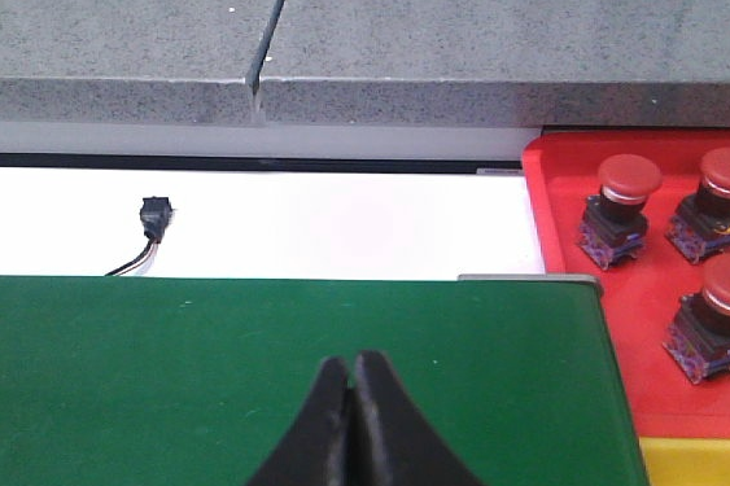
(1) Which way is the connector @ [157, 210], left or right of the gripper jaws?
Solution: left
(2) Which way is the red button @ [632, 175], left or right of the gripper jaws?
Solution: right
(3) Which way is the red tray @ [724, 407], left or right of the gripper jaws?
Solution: right
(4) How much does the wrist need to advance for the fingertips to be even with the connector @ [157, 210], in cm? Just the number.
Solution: 36.6
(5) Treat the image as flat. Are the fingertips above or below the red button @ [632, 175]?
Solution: below
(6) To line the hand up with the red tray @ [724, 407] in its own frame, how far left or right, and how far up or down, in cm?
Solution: right: 21.3, then down: 15.5
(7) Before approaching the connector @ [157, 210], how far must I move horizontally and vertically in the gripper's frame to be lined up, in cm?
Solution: left: 15.1, then down: 8.6
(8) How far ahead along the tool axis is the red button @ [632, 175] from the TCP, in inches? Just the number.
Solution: 11.5
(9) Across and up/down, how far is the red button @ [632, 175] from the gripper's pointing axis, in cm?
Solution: right: 17.2, then down: 3.7
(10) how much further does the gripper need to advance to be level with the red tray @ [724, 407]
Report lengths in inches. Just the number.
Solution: 8.5
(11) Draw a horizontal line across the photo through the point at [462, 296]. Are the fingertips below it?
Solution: yes
